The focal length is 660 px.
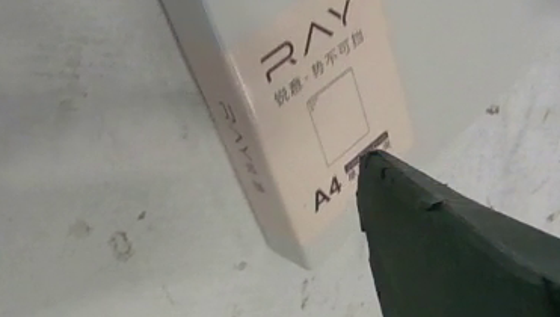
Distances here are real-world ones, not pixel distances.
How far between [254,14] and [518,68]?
14.9 cm

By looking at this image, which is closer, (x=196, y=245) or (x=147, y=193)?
(x=147, y=193)

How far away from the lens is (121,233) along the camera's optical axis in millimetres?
207

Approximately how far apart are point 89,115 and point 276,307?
0.12 m

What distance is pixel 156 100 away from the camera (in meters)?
0.20

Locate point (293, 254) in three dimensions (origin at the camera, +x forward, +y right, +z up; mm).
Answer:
(235, 4, -33)

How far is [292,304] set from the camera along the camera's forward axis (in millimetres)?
270

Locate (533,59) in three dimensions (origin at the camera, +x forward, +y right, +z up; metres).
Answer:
(0.295, 0.107, 0.043)

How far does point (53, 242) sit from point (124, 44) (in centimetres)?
6.4

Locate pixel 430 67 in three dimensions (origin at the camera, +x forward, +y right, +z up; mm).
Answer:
(242, 53, 33)

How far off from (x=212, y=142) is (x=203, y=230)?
32mm

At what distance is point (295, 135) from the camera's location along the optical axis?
20.6cm

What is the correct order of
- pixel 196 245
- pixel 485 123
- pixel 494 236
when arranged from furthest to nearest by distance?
pixel 485 123, pixel 196 245, pixel 494 236

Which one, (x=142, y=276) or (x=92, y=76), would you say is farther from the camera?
(x=142, y=276)

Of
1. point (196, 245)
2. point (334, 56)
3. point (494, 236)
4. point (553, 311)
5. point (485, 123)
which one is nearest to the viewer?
point (553, 311)

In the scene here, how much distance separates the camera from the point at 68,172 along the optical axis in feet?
0.61

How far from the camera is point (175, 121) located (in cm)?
20.3

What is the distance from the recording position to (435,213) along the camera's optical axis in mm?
109

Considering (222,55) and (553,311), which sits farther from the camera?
(222,55)

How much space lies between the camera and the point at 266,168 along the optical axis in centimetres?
20.7

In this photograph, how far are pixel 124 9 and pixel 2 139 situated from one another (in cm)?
5.0

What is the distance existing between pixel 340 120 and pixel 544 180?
0.17 meters

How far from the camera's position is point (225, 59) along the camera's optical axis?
181mm
